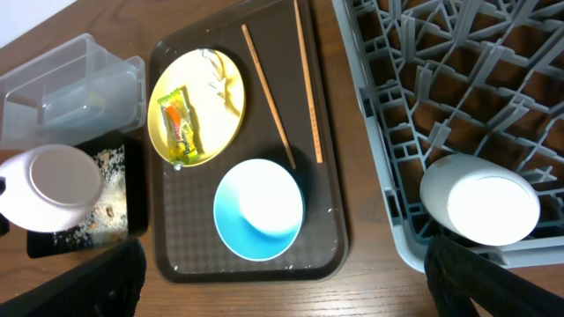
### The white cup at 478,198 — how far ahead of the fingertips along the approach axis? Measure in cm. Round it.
10

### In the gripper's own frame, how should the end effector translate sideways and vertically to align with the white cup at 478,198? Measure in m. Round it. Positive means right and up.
0.14, -0.04

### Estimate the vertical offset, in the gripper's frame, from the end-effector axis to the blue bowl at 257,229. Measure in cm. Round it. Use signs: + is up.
-17

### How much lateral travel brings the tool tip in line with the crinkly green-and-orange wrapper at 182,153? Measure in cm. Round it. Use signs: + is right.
-15

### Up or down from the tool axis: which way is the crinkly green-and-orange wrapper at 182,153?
down

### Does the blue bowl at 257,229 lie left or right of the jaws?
left

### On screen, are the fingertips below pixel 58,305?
no

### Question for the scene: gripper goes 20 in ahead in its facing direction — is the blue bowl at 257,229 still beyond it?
no

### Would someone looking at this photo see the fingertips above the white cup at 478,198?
no

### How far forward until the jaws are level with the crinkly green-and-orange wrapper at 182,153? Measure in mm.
325

